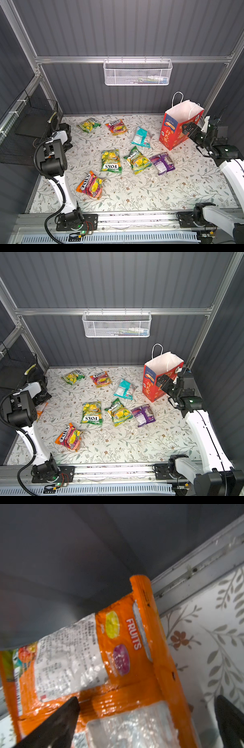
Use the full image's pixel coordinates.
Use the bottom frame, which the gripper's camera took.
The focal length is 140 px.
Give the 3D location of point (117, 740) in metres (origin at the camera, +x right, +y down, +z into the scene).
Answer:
(-0.002, 0.069, 0.090)

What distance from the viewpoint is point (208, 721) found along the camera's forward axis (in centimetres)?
8.7

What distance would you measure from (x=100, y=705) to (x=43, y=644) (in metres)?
0.066

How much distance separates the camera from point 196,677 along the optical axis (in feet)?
0.299

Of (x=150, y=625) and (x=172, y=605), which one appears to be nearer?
(x=150, y=625)

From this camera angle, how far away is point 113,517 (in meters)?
0.071

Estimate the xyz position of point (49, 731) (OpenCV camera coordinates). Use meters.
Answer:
(-0.035, 0.049, 0.075)

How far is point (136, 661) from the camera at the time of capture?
0.086 meters

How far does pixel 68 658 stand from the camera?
10.6 cm

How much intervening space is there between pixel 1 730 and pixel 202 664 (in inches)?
8.78

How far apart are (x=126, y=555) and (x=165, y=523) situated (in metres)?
0.031

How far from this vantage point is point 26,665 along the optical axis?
0.126 metres

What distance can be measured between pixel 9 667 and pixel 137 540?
14.0 cm

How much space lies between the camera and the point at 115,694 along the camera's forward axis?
0.090 metres

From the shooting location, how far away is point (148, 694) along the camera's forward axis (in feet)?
0.267
